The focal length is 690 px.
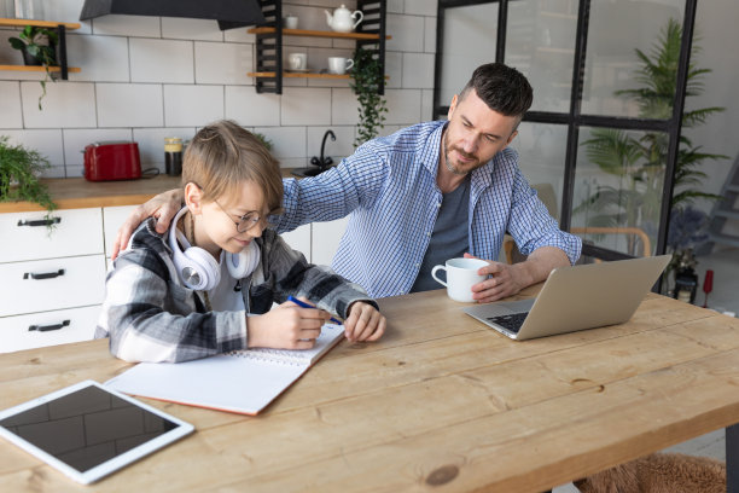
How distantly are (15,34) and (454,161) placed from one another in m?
2.12

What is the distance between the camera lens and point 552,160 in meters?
3.25

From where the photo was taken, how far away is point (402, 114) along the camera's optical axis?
3.96 m

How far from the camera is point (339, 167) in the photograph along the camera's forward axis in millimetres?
1916

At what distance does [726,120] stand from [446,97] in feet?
10.4

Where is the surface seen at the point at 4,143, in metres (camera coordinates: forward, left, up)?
(2.91, 1.55, 0.44)

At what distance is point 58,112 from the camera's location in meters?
3.06

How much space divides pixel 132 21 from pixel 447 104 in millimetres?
1750

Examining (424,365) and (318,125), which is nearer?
(424,365)

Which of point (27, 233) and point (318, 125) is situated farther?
point (318, 125)

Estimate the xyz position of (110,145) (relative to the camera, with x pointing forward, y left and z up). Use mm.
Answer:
(2990, 1129, 439)

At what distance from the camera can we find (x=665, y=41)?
8.83ft

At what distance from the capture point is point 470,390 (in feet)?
3.50

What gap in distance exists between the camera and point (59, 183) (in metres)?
2.99

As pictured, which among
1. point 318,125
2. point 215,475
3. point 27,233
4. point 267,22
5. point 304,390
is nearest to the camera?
point 215,475

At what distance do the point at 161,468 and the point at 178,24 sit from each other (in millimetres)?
2800

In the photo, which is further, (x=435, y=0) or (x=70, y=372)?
(x=435, y=0)

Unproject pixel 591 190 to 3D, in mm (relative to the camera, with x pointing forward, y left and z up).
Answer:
(3078, -994, 252)

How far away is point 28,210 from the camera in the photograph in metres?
2.55

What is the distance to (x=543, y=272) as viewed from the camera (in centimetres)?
174

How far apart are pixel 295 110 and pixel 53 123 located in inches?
46.4

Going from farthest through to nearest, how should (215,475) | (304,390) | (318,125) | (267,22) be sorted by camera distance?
1. (318,125)
2. (267,22)
3. (304,390)
4. (215,475)

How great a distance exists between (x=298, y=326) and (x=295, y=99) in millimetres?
2643
